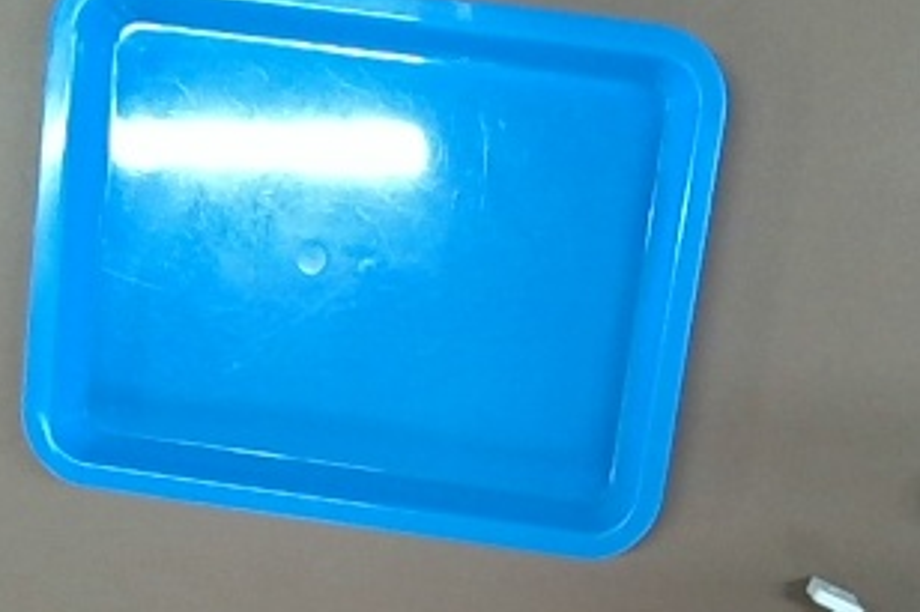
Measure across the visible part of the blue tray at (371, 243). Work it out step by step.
Actual span ≈ 33.2 cm
Opposite edges: (40, 209), (694, 302)
Apparent span = √((694 - 40)² + (302 - 209)²) = 661 px
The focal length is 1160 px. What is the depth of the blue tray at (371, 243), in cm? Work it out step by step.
Distance = focal length × actual span / apparent span = 1160 × 33.2 / 661 = 58.3 cm
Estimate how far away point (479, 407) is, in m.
0.61
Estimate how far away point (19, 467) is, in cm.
63.2
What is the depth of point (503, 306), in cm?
60.2
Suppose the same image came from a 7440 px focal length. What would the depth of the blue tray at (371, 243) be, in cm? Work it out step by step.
Distance = focal length × actual span / apparent span = 7440 × 33.2 / 661 = 373.7 cm
